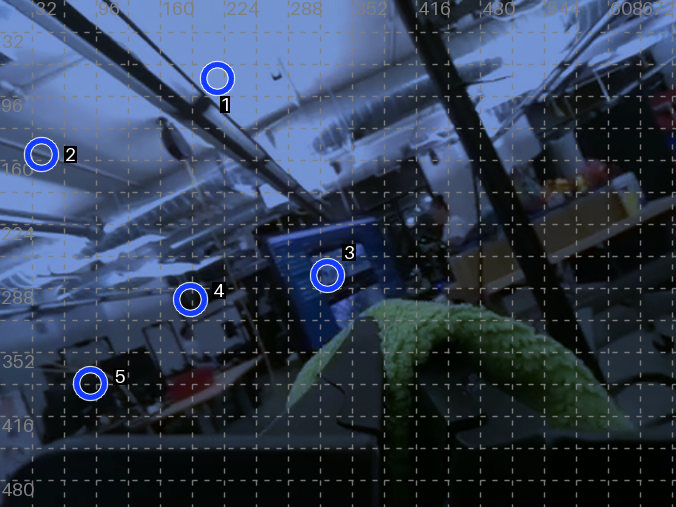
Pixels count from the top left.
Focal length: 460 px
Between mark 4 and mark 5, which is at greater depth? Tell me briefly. I think mark 4.
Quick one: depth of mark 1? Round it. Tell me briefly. Looks like 3.4 metres.
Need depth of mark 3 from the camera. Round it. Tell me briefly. It's about 1.4 metres away.
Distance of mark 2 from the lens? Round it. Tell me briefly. The camera is 3.6 metres from mark 2.
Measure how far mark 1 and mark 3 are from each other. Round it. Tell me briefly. Looks like 2.6 metres.
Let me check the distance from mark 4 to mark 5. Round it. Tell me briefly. Roughly 1.6 metres in a straight line.
